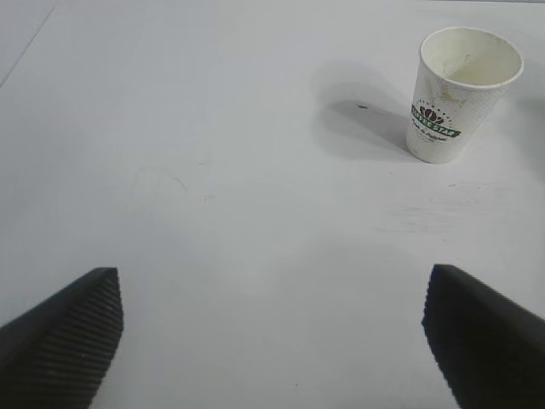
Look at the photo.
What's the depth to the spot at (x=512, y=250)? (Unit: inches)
16.0 inches.
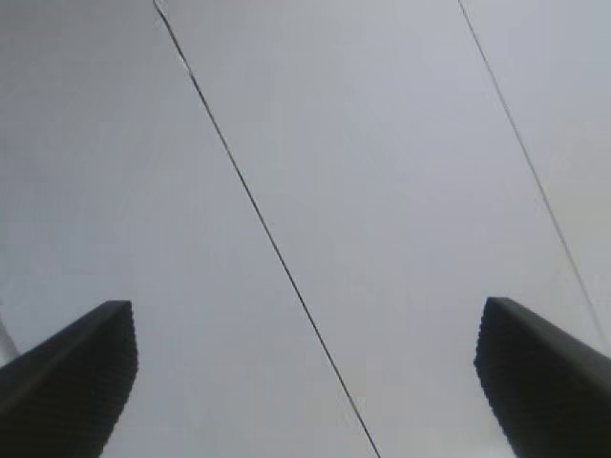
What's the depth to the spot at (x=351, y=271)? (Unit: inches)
19.5 inches.
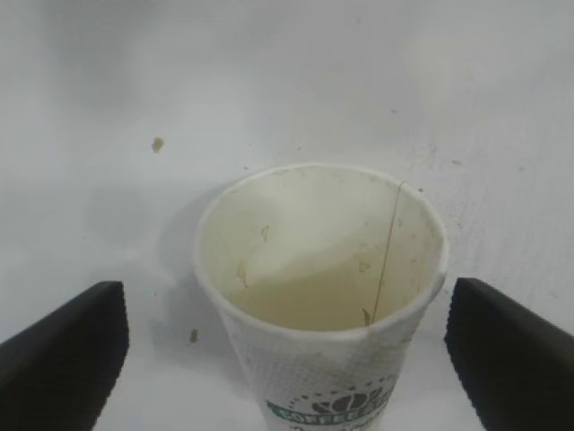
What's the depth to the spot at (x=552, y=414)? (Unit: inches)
3.2 inches.
